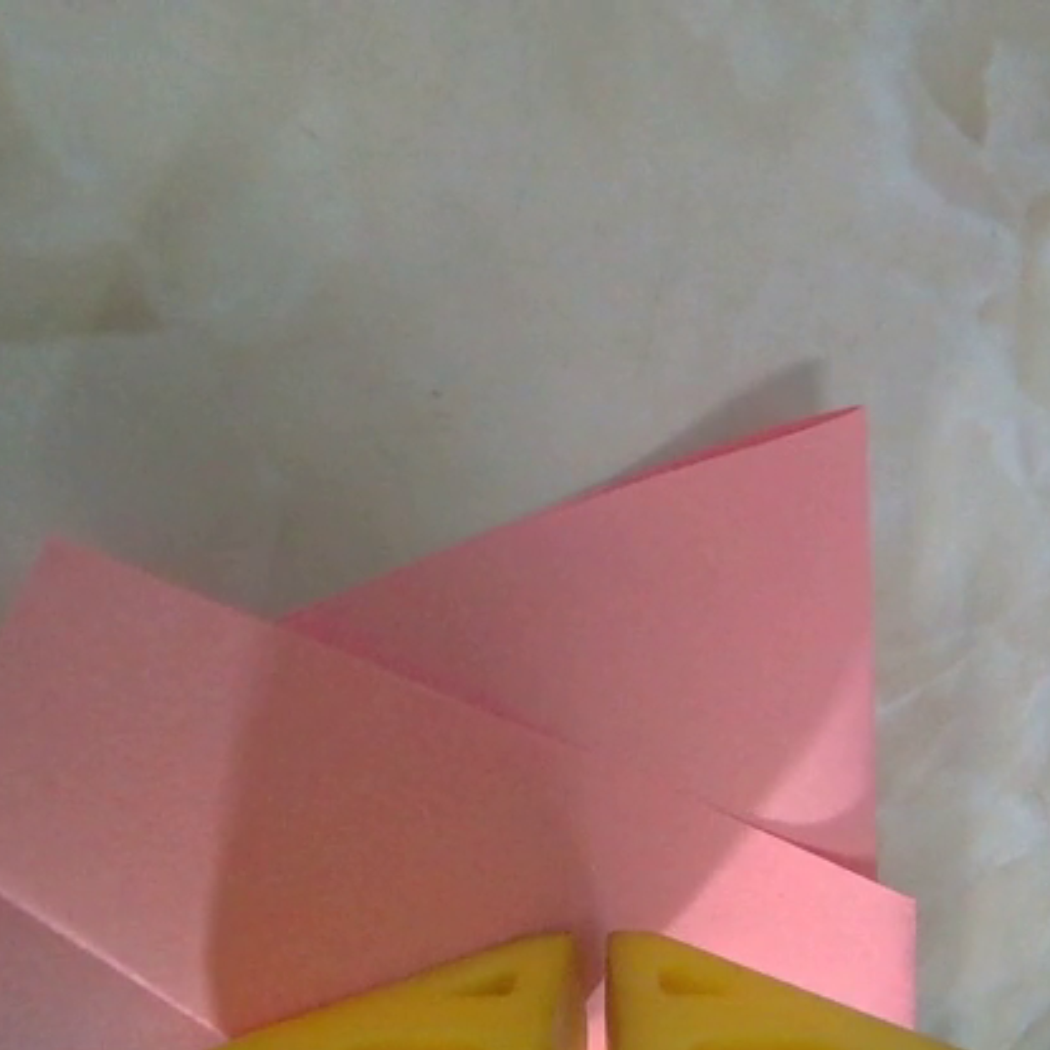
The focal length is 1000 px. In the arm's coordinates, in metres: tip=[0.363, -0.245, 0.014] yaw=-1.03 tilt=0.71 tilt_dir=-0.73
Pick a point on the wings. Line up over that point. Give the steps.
Wings: pixel (542, 735)
Spot straight below the gripper: (577, 973)
Offset right in the image ≈ -0.005 m
Offset up in the image ≈ 0.026 m
Image right, in the arm's axes = (cos(yaw), sin(yaw)) = (cos(-1.03), sin(-1.03)) = (0.515, -0.857)
Image up, in the arm's axes = (-sin(yaw), cos(yaw)) = (0.857, 0.515)
Move = offset right · image right + offset up · image up = -0.005 · (0.515, -0.857) + 0.026 · (0.857, 0.515) = (0.020, 0.018) m
New position = tip + move = (0.363, -0.245) + (0.020, 0.018) = (0.383, -0.227) m
Length of the move = √(0.020² + 0.018²) = 0.027 m
Already lined up (within 0.02 m)? 0.027 ≥ 0.02, so no
